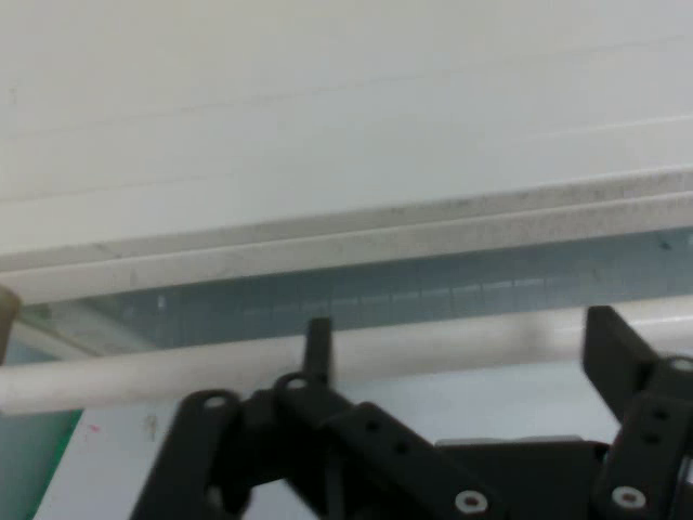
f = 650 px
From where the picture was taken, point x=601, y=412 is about fifty-one centimetres away.
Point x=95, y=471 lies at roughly fifty-four centimetres from the camera.
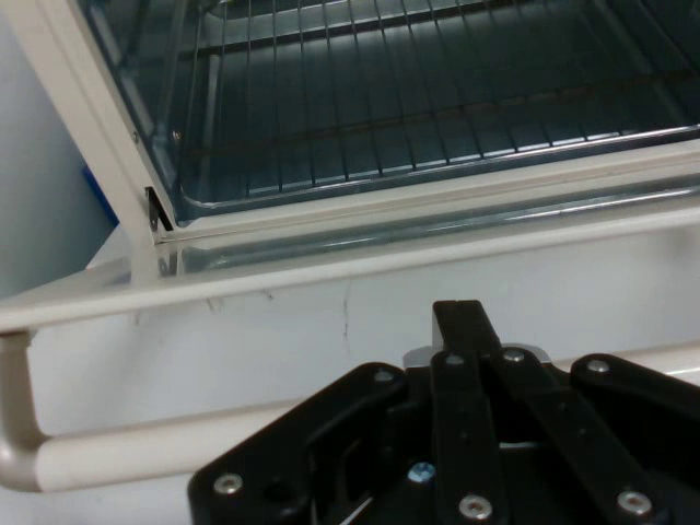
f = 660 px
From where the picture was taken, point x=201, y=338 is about forty-six centimetres away.
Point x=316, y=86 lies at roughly fifty-five centimetres from the camera.
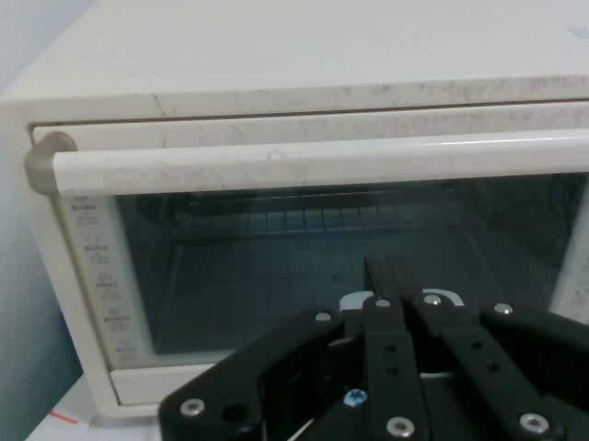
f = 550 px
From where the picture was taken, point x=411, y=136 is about thirty-six centimetres away.
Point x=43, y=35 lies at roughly seventy centimetres from the camera.
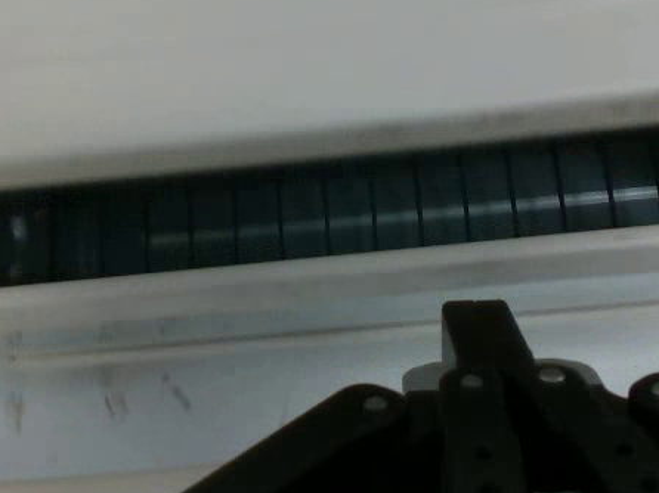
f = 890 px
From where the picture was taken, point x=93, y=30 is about twenty centimetres away.
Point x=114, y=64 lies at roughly twenty centimetres from the camera.
